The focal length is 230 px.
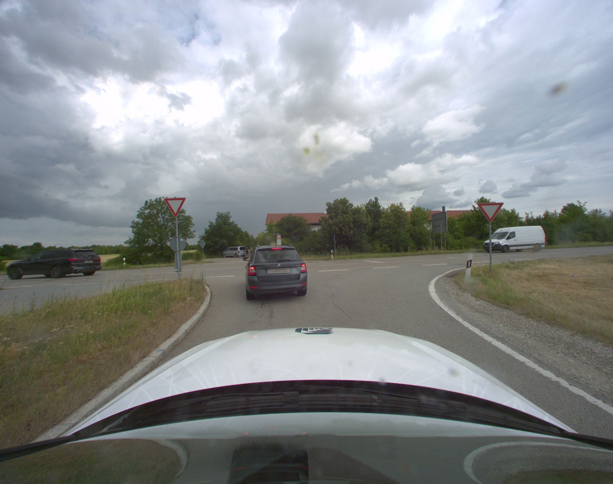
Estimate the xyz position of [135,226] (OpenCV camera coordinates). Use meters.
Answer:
(-22.36, -1.73, 29.33)

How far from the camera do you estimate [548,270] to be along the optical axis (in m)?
9.31

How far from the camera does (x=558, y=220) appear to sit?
4355 centimetres

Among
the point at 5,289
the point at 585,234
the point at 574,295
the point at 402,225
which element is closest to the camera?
the point at 574,295

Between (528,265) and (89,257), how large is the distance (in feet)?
80.3

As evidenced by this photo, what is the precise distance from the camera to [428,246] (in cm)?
3298

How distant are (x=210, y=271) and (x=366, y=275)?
10.5 meters

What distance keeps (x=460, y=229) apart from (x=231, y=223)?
135ft

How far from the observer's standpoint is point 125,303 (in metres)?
4.96

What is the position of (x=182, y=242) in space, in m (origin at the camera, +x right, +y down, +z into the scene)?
(-16.79, 0.20, 30.09)

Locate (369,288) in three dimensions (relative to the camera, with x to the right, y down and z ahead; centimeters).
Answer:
(183, 149, 718)

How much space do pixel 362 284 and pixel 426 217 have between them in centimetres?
3739

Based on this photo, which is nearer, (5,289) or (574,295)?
(574,295)

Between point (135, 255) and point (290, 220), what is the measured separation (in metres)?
21.5

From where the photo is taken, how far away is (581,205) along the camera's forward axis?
38.6 meters

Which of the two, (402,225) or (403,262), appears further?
(402,225)

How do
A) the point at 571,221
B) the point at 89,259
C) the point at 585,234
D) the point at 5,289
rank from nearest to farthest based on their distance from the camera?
the point at 5,289 < the point at 89,259 < the point at 585,234 < the point at 571,221

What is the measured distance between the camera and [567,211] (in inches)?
1591

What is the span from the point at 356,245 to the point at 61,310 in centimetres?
3511

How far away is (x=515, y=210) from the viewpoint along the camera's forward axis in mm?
38131

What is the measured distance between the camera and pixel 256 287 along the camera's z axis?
219 inches

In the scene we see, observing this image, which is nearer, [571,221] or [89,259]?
[89,259]

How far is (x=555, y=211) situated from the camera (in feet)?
147
